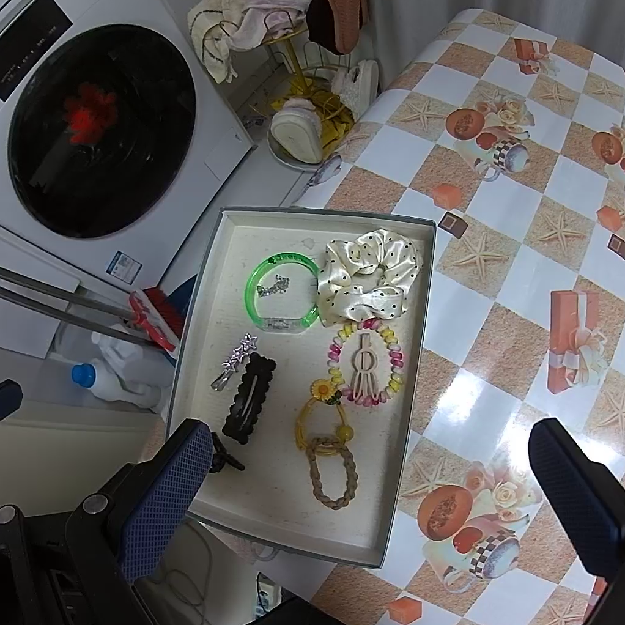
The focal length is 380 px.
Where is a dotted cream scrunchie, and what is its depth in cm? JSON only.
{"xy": [343, 299], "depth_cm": 28.7}
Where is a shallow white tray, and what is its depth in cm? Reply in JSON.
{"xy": [268, 504], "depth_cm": 29.9}
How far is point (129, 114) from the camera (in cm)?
62.3
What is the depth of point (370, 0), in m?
0.66
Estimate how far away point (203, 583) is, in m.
0.77
